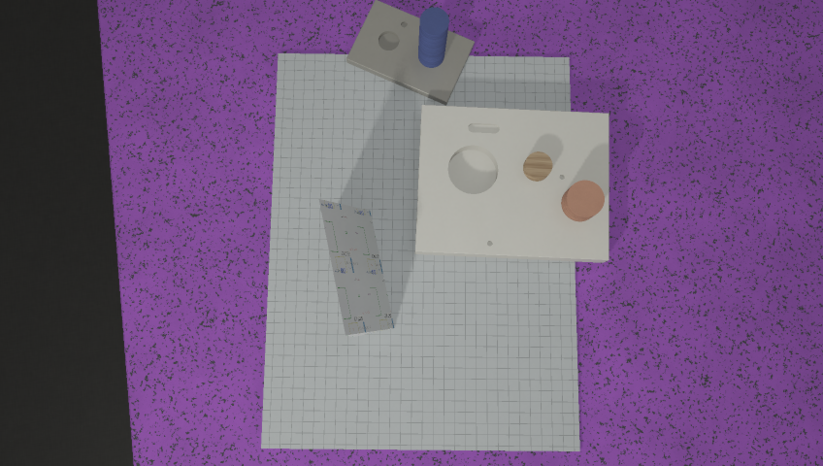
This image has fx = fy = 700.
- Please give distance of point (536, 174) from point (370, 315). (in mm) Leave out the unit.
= 189
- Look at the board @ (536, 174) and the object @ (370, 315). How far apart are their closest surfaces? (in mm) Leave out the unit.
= 32
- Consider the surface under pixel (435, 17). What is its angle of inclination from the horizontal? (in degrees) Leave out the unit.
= 0
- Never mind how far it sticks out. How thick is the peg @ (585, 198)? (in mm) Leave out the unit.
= 32
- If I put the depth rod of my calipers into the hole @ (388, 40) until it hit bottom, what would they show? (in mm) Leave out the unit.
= 6
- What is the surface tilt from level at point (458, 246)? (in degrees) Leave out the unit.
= 0
